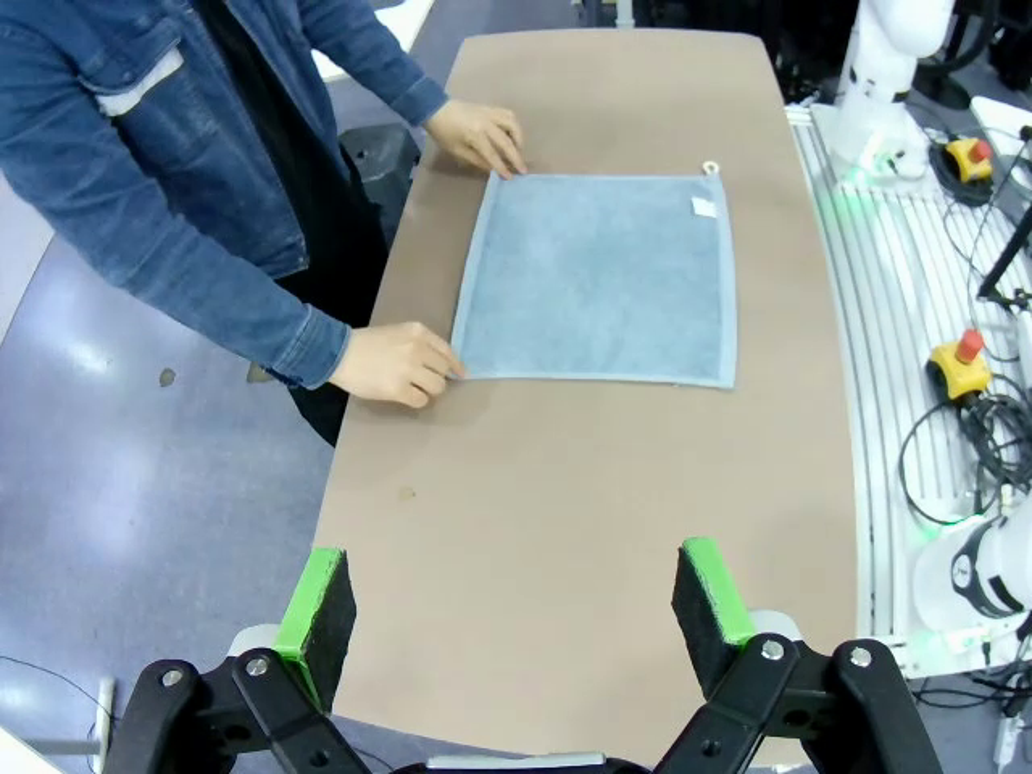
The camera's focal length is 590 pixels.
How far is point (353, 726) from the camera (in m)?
1.34
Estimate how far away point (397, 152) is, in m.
1.60
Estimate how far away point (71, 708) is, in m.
1.41
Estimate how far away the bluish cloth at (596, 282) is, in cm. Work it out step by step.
Actual size ≈ 35.0 cm
Opposite edges: (463, 282), (734, 282)
Size in pixels = 734 - 463 = 271 px
Distance = focal length × actual size / size in pixels = 590 × 35.0 / 271 = 76.2 cm
